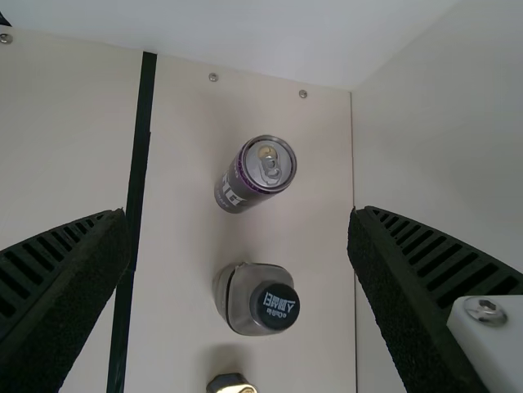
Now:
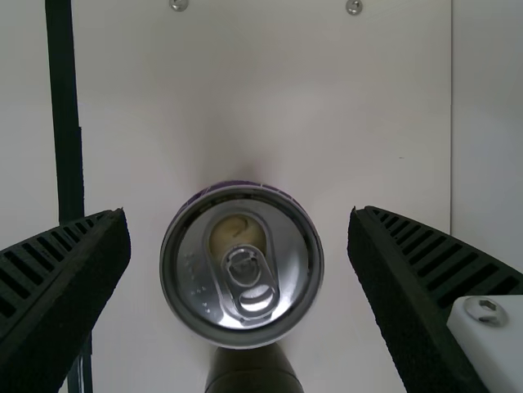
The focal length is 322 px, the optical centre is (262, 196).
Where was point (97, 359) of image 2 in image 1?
[139, 273]
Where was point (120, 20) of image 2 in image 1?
[181, 81]
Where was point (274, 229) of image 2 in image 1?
[280, 151]
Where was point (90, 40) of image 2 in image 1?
[163, 88]
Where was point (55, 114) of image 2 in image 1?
[137, 122]
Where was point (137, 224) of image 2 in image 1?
[176, 190]
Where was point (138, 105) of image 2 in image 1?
[185, 125]
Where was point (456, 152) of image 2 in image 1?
[354, 173]
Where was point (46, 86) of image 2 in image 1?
[135, 107]
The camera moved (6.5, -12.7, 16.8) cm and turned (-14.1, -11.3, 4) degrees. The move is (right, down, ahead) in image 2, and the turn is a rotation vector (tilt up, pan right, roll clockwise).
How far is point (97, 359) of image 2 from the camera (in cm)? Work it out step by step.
Same point in image 1: (139, 273)
Lens distortion: small
Without the rotation = (139, 273) rotated by (14.1, 11.3, -4) degrees = (213, 196)
Shift in y = 196 − 359 = -163 px
Pixels from centre = 196 − 196 = 0 px
Depth = (focal length × move down − pixels from centre × move ahead) / shift = (322 × (-12.7) − 0 × 16.8) / (-163) = (-4089.4 − 0) / (-163) = -4089.4 / (-163) = 25.1 cm
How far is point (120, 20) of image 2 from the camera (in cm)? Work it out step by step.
Same point in image 1: (181, 81)
Lens distortion: small
Without the rotation = (181, 81) rotated by (14.1, 11.3, -4) degrees = (229, -9)
Shift in x = 229 − 120 = 109 px
Pixels from centre = 229 − 262 = -33 px
Depth = (focal length × move right − pixels from centre × move ahead) / shift = (322 × 6.5 − (-33) × 16.8) / 109 = (2093 − (-554.4)) / 109 = 2647.4 / 109 = 24.3 cm
